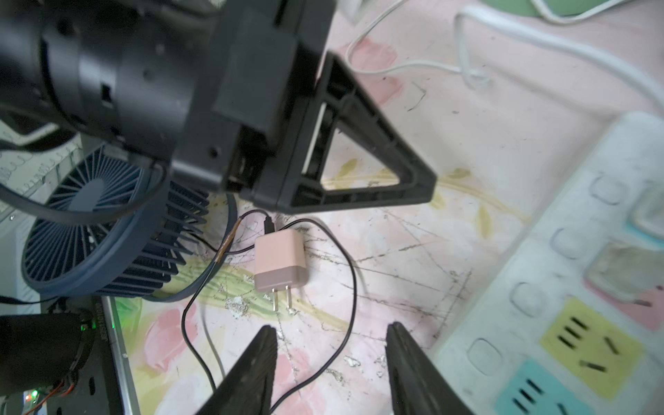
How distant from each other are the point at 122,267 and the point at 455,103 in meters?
0.31

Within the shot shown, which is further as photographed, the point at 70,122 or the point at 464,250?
the point at 464,250

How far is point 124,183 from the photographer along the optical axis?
180 millimetres

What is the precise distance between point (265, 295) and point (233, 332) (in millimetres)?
42

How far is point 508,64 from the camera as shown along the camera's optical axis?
22.4cm

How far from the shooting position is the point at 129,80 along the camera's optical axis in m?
0.08

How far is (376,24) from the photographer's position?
29.3 cm

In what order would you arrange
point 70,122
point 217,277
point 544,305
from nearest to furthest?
point 70,122
point 544,305
point 217,277

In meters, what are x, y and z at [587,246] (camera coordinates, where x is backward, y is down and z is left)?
(-0.148, 0.025, -0.165)

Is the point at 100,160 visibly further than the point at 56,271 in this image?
Yes

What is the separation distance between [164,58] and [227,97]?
38 millimetres

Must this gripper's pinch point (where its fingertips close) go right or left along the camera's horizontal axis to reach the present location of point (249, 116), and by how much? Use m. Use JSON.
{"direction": "left", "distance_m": 0.024}

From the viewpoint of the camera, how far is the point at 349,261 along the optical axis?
208 mm

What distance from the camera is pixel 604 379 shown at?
12.9 cm

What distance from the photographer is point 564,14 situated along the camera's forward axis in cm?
21.8

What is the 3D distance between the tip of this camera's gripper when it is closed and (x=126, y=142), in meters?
0.11

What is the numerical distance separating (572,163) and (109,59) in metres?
0.29

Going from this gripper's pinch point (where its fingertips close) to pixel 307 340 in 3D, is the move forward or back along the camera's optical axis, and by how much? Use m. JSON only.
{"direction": "forward", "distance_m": 0.102}

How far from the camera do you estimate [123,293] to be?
191 mm

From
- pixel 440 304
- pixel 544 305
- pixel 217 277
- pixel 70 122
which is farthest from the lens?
pixel 217 277

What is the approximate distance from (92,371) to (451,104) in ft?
1.43

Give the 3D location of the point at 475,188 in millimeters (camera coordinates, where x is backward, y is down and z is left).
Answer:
(-196, -12, -124)

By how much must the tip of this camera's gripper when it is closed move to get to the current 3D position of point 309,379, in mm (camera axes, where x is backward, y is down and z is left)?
(-89, 79, 16)

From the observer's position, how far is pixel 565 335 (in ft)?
0.45

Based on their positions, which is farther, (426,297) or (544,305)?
(426,297)

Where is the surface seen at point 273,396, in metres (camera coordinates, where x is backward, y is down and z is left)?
(-0.190, 0.146, 0.045)

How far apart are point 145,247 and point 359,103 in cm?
18.8
